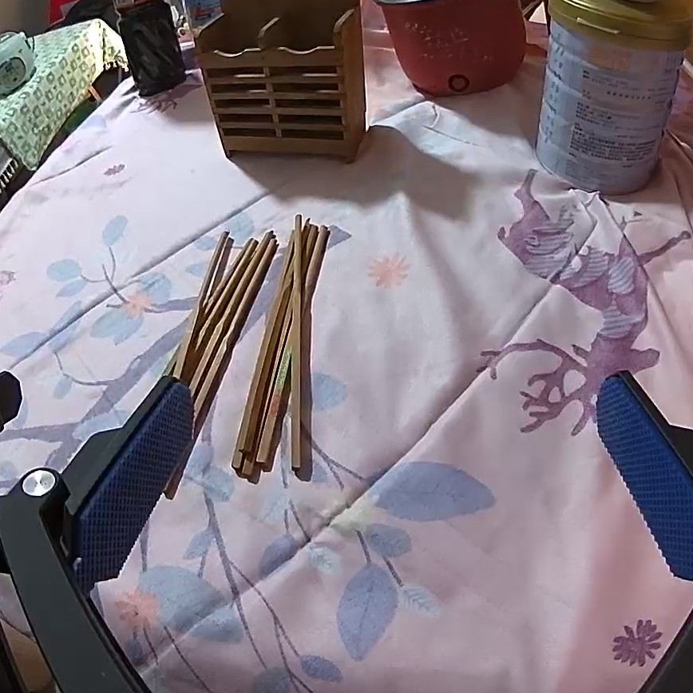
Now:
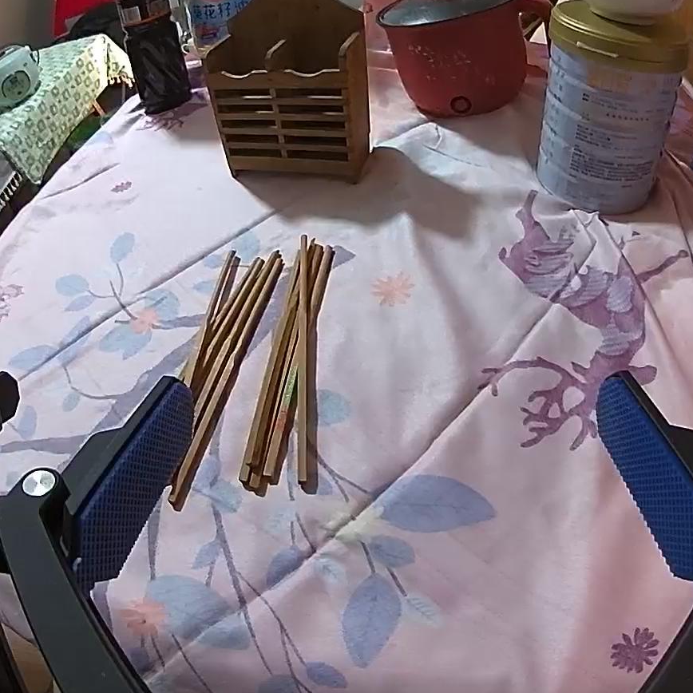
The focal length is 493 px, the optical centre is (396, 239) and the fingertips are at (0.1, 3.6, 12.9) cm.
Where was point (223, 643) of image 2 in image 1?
[217, 635]
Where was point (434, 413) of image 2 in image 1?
[431, 397]
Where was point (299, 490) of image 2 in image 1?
[292, 477]
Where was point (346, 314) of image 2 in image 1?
[342, 295]
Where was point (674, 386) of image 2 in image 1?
[677, 371]
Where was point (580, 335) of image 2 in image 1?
[580, 317]
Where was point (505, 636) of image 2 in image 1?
[504, 627]
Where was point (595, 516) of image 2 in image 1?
[596, 504]
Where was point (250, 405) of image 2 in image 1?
[243, 389]
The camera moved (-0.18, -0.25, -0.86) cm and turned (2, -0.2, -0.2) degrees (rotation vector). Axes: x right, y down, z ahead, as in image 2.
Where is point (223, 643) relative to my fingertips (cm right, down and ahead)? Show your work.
Match in image 1: (217, 635)
Lens distortion: too large to triangulate
Depth ≈ 17.6 cm
Right of the camera ≈ -8.8 cm
Down from the camera ≈ 20.6 cm
From the fingertips = (right, down, depth) − fingertips = (-8.8, 20.6, 17.6) − (0.1, 3.6, 12.9) = (-8.9, 17.0, 4.7) cm
Between the fingers? no
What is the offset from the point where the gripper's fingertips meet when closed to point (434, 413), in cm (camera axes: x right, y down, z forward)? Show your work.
Match in image 1: (431, 397)
Lens distortion: small
Without the rotation = (431, 397) rotated by (-2, 0.2, 0.2) degrees = (433, 416)
Disparity in y = 416 − 413 = 3 px, too small to triangulate
Depth ≈ 29.3 cm
Right of the camera ≈ 2.4 cm
Down from the camera ≈ 10.8 cm
From the fingertips = (right, down, depth) − fingertips = (2.4, 10.8, 29.3) − (0.1, 3.6, 12.9) = (2.3, 7.2, 16.4) cm
Between the fingers? no
